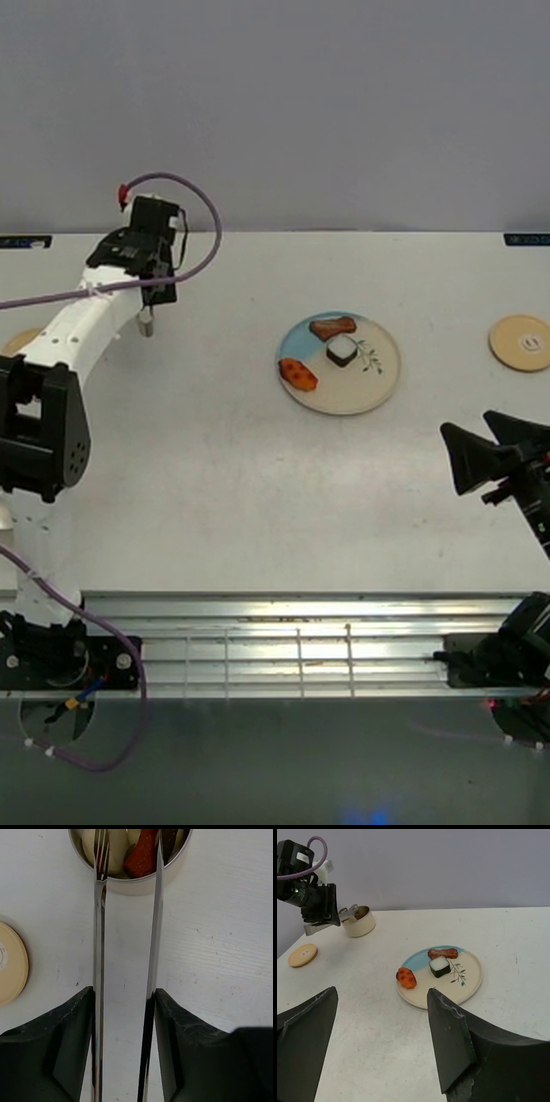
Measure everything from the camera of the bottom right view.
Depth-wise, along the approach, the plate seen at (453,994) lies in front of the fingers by 0.187 metres.
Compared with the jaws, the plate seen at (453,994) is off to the right.
